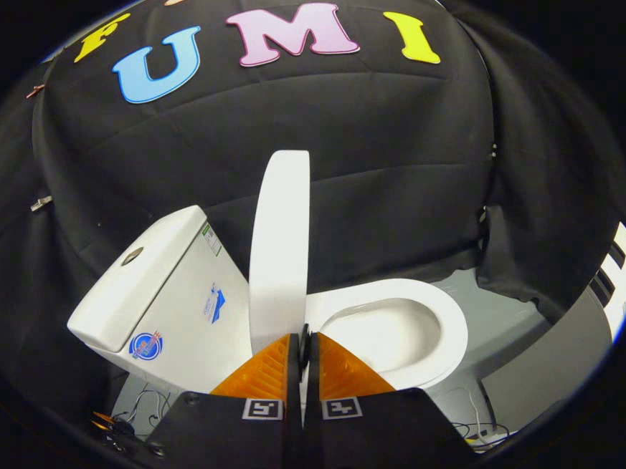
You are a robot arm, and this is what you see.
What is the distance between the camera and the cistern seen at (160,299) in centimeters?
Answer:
26.5cm.
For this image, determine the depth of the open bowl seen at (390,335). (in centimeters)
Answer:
55.2cm.
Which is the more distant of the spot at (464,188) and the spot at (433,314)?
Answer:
The spot at (464,188).
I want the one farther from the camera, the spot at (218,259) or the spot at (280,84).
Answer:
The spot at (280,84).
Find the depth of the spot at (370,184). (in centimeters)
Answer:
81.3cm.
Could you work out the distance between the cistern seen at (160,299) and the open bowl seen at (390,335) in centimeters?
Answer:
56.0cm.
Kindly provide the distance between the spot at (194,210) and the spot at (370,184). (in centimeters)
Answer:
60.8cm.
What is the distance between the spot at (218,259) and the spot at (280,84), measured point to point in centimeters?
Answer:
62.9cm.
